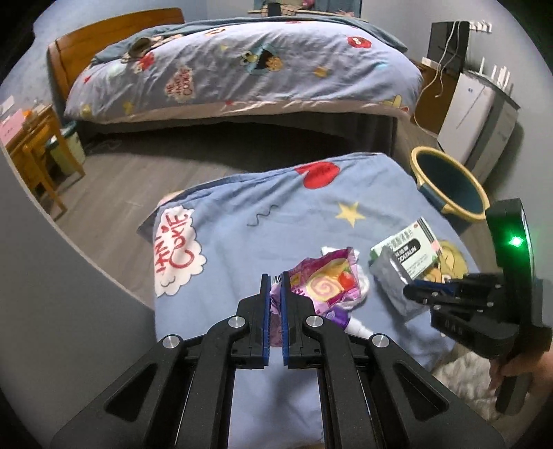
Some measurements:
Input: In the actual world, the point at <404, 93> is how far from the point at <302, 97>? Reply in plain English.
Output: My estimate is 11.5 inches.
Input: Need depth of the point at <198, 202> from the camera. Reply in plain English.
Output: Depth: 12.9 inches.
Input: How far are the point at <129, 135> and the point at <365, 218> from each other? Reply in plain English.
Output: Around 54.2 inches.
